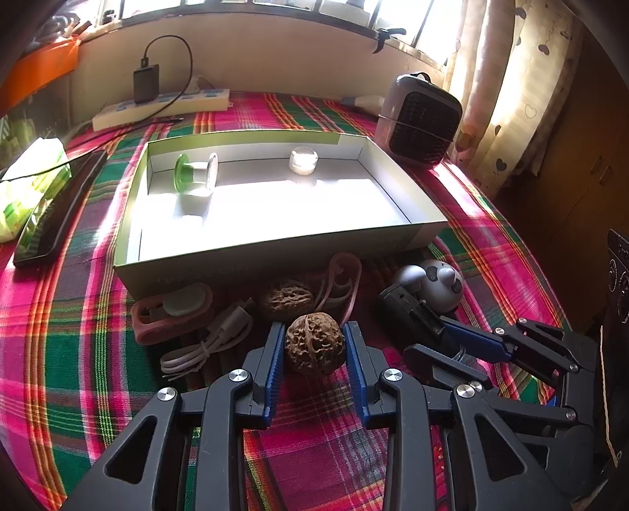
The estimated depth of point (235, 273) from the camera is 13.3 centimetres.
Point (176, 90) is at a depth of 33.5 centimetres.
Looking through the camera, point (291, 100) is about 41.4 centimetres away.
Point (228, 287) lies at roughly 14.0 centimetres from the camera.
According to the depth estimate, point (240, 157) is 21.8 centimetres from the camera.
